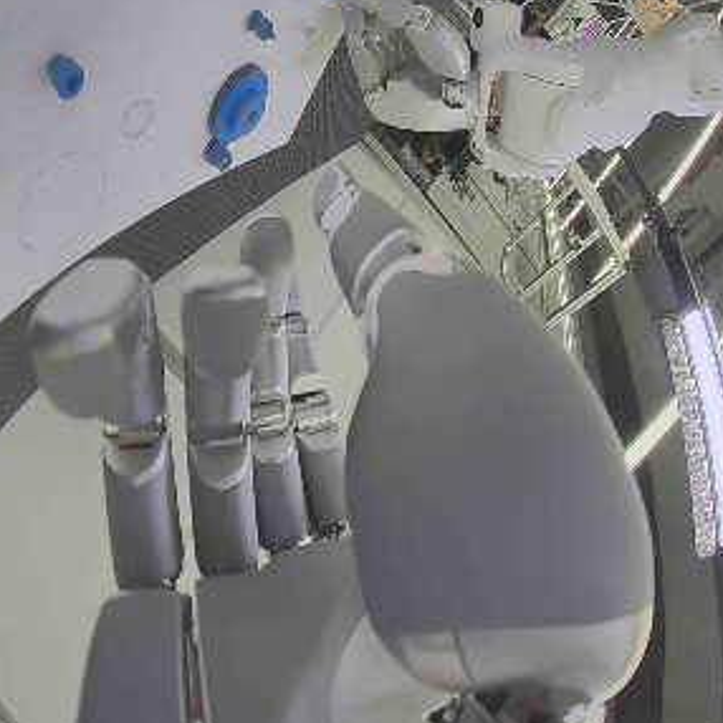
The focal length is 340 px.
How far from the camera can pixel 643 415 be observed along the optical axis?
173.7 centimetres

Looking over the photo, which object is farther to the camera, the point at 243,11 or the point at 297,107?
the point at 297,107

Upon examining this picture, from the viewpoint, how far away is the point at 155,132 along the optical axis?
0.640 feet

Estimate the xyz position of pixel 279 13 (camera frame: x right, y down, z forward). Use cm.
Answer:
(-6.6, -21.6, 20.7)

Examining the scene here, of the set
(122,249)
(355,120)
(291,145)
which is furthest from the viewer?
(355,120)

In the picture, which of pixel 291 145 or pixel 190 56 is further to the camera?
pixel 291 145

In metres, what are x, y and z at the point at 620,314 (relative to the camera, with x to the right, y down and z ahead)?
(1.979, -0.257, 2.147)

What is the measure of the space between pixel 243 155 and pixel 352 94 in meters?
0.255

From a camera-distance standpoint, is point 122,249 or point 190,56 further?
point 122,249

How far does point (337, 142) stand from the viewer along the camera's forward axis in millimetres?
633

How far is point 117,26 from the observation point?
4.38 inches

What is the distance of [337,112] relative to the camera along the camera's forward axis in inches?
19.63

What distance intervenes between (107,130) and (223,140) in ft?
0.356

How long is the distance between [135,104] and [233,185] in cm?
22.2

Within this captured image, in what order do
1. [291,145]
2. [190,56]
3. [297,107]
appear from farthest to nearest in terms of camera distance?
[291,145] → [297,107] → [190,56]

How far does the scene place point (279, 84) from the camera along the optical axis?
289mm

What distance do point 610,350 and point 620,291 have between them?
1.509ft

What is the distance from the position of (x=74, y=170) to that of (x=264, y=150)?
252 millimetres

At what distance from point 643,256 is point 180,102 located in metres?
3.182

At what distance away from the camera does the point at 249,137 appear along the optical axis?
316 mm

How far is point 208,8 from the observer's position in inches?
5.98

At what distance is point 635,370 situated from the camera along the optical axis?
189.5 cm

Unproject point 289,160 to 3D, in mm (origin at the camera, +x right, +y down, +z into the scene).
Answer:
(-112, -246, 481)
